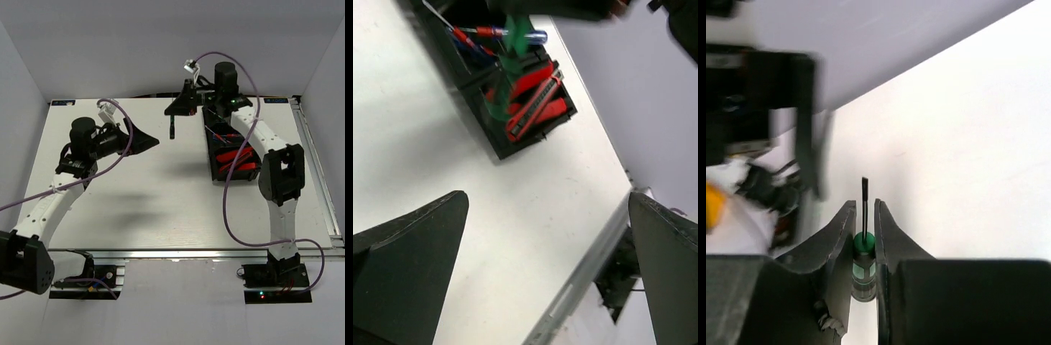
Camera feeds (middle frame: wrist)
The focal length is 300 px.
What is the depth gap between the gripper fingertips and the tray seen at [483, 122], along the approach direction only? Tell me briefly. Something like 25 cm.
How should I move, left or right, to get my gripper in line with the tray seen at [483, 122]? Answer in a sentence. Pretty sure it's left.
